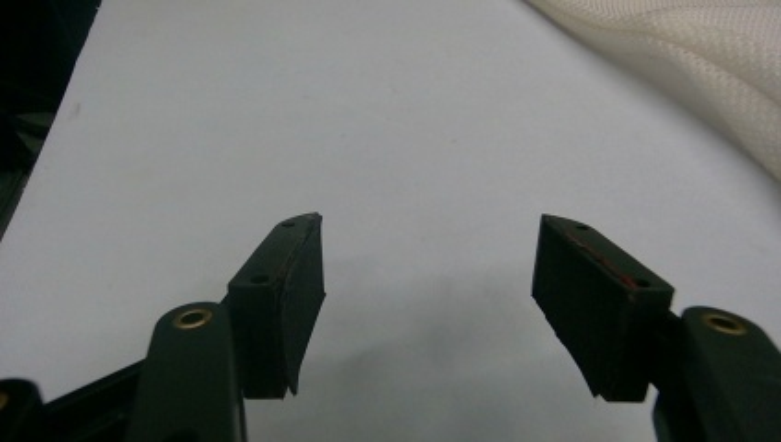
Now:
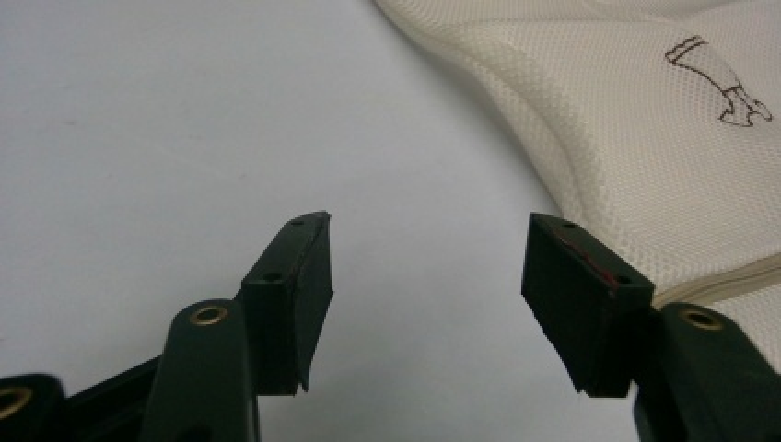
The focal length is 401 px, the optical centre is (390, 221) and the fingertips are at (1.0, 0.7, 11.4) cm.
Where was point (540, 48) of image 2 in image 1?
[747, 25]
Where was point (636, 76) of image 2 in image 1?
out of view
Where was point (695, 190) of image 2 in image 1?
out of view
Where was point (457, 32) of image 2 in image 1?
[646, 19]
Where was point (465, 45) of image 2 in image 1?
[657, 29]
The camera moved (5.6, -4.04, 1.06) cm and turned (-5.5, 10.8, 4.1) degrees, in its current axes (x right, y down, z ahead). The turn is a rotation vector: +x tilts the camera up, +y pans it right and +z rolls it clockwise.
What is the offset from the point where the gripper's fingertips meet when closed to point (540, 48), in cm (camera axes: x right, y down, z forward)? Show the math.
Same point in image 1: (747, 25)
Lens distortion: small
Corrected for the turn = (747, 25) rotated by (5.5, -10.8, -4.1) degrees = (629, -16)
Parallax in x = 629 - 540 = 89 px
Pixels from centre = 629 - 390 = 239 px
Depth = (focal length * move right - pixels from centre * move ahead) / parallax = (401 * 5.6 - 239 * 1.06) / 89 = (2245.6 - 253.34) / 89 = 1992.26 / 89 = 22.4 cm
Right of the camera = (x - centre x) * depth / focal length = (540 - 390) * 22.4 / 401 = 8.4 cm
Down from the camera = (y - centre y) * depth / focal length = (48 - 221) * 22.4 / 401 = -9.7 cm
Offset = (right, down, depth) - fingertips = (8.4, -9.7, 22.4) - (1.0, 0.7, 11.4) = (7.4, -10.4, 11.0) cm
Is that point where the fingertips would close? no
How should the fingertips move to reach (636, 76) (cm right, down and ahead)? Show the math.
Same point in image 1: out of view, so can't triangulate
Depth by eye ≈ 24.9 cm
Right of the camera ≈ 15.4 cm
Down from the camera ≈ -9.1 cm
Offset = (right, down, depth) - fingertips = (15.4, -9.1, 24.9) - (1.0, 0.7, 11.4) = (14.4, -9.8, 13.5) cm
Is that point where the fingertips would close? no
